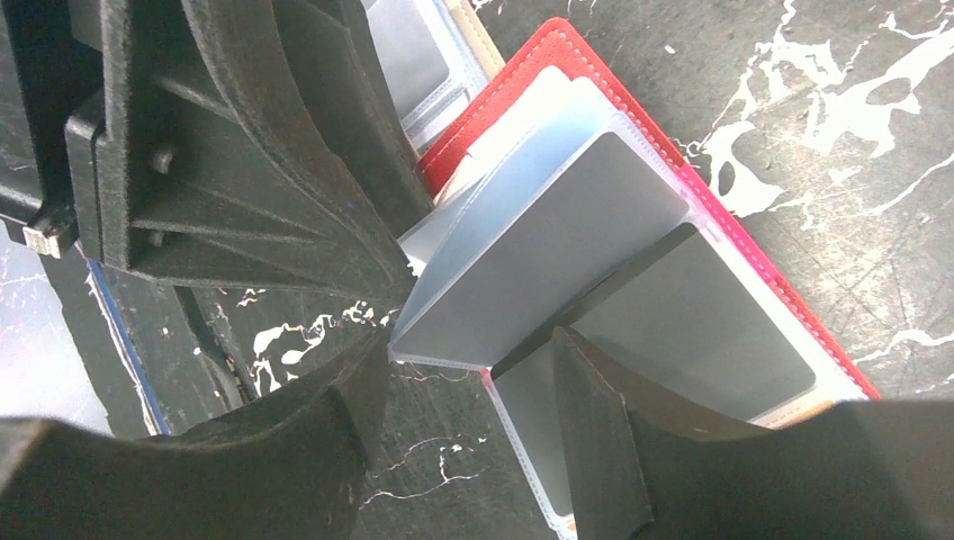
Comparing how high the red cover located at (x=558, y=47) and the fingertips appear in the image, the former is higher.
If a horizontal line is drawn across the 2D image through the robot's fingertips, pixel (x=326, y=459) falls below it.
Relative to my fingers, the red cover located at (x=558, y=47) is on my right.
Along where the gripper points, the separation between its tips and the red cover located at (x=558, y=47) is 0.058 m.
